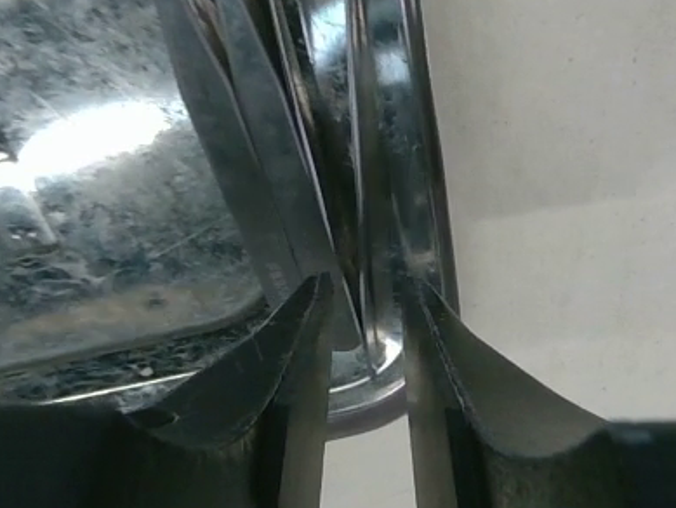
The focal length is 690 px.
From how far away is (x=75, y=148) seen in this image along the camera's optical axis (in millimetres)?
144

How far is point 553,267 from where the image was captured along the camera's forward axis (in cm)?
17.2

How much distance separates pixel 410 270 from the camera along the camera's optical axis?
0.542 ft

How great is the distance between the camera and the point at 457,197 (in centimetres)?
15.8

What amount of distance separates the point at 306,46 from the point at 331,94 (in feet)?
0.036

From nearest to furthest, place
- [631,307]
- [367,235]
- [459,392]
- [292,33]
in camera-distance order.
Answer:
[459,392]
[292,33]
[367,235]
[631,307]

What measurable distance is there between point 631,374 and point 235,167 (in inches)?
5.11

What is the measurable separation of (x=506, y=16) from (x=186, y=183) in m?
0.076

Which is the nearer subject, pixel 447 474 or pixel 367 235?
pixel 447 474

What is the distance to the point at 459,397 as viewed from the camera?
0.271 feet

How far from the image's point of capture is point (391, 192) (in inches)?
6.04

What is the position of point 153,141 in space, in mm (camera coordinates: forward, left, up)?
(144, 39, 24)

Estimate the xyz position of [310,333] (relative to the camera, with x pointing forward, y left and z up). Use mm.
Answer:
(122, 5, -14)

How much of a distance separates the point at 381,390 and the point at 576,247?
0.063m

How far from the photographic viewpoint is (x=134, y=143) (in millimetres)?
144

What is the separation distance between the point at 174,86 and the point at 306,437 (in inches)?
2.88

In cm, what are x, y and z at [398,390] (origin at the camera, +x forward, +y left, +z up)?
(18.3, -1.6, -3.6)

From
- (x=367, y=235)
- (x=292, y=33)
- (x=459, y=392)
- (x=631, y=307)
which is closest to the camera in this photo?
(x=459, y=392)

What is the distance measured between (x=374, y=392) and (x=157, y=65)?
0.326ft

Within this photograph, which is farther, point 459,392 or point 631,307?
point 631,307

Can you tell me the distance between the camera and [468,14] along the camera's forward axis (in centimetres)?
13.4

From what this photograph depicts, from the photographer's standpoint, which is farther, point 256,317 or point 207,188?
point 256,317

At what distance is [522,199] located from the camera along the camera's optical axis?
160mm
